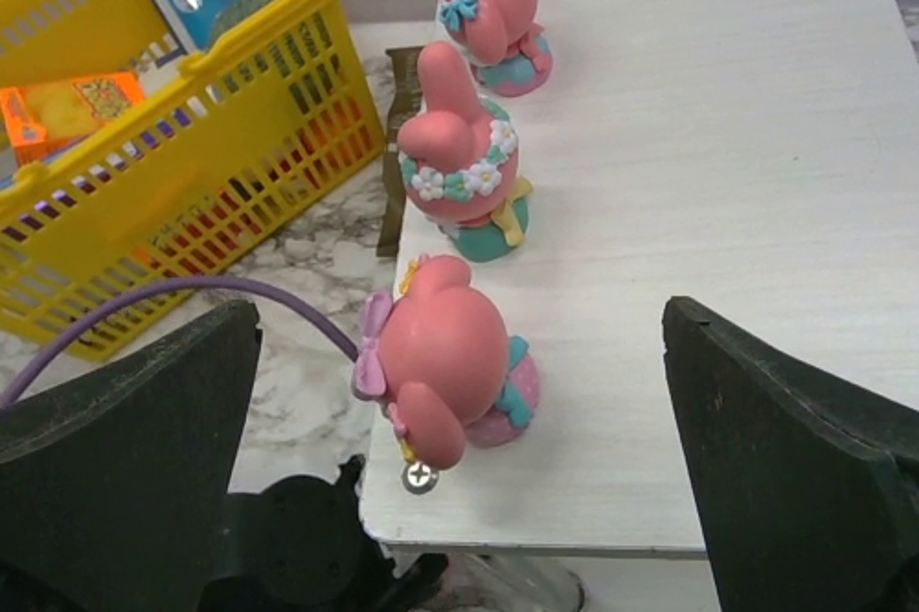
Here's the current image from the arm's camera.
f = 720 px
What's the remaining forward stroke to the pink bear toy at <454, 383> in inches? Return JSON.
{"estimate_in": 0.4}
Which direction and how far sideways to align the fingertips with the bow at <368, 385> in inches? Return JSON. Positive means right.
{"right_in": -1.0}
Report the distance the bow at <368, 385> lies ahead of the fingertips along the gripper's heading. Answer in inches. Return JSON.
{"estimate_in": 0.4}
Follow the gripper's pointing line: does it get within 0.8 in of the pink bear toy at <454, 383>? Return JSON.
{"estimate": false}
